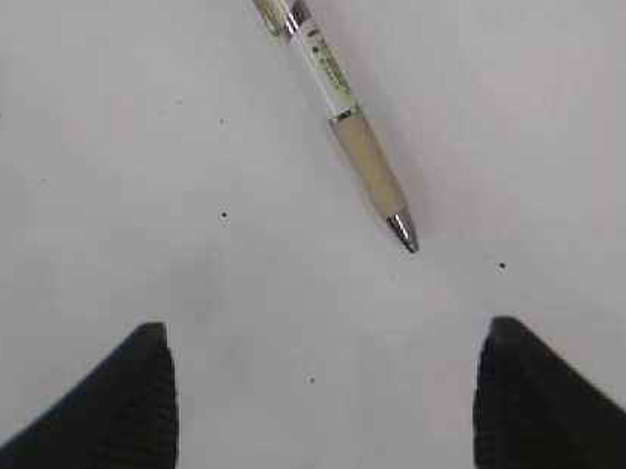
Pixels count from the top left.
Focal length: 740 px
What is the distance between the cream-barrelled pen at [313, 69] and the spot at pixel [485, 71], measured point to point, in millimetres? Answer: roughly 61 mm
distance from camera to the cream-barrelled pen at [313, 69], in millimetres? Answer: I'd estimate 245 mm.
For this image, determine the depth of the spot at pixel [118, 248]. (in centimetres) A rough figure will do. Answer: It's about 26 cm away.
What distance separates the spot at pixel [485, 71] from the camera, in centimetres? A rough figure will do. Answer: That's 26 cm.
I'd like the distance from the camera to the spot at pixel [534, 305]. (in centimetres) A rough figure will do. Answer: Maybe 27 cm.
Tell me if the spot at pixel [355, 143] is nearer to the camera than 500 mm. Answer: yes
